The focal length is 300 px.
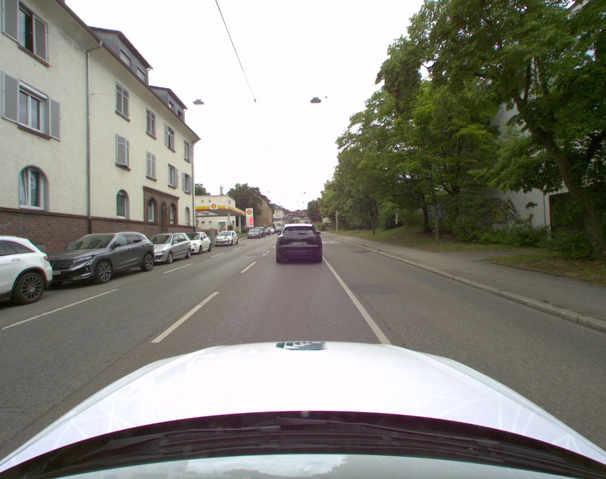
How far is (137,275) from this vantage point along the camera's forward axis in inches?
443

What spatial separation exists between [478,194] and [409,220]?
1069 cm

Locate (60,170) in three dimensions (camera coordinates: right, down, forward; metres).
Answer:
(-10.80, -3.02, 13.18)

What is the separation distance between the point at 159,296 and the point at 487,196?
813 inches

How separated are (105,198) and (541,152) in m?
19.3

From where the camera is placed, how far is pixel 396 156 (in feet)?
57.9

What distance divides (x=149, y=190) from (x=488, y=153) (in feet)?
72.3

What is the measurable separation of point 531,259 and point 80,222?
1838cm

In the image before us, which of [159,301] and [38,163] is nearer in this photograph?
[159,301]

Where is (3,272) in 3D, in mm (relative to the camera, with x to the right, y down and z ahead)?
(-6480, 701, 6490)

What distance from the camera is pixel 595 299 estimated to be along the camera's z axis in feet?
18.1

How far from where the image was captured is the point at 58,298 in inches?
301

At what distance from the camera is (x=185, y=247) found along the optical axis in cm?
1684

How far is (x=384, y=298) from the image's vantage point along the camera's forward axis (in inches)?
260

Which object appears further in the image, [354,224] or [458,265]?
[354,224]

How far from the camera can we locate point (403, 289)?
741cm

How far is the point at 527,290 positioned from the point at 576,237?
3.93 m

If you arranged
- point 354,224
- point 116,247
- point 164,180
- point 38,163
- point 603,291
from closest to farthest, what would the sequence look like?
point 603,291 → point 116,247 → point 38,163 → point 164,180 → point 354,224

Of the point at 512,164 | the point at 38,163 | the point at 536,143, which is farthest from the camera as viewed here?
the point at 38,163

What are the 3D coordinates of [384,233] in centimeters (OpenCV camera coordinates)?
(806, -66, 3027)

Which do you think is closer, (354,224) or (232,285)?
(232,285)

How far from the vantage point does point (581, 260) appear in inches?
331

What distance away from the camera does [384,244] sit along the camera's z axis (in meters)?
20.8
